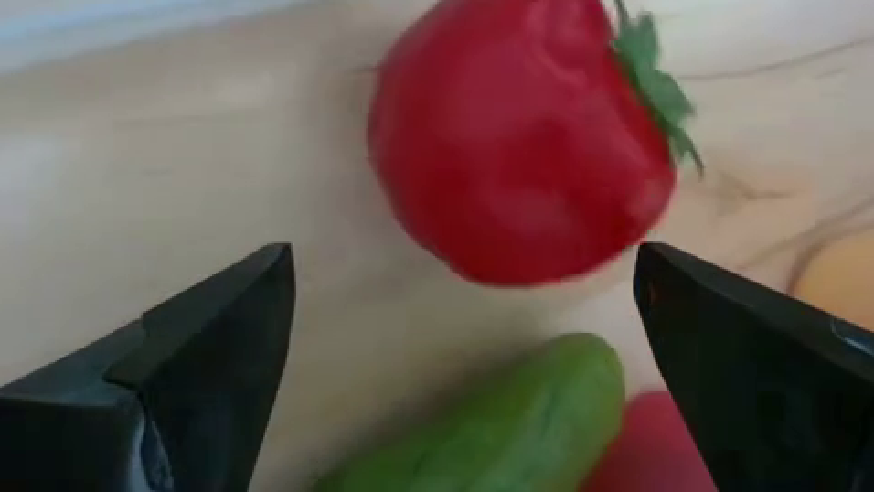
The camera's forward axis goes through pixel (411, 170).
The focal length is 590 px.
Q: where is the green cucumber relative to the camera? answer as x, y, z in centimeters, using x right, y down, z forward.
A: 2.3, 6.3, 14.3
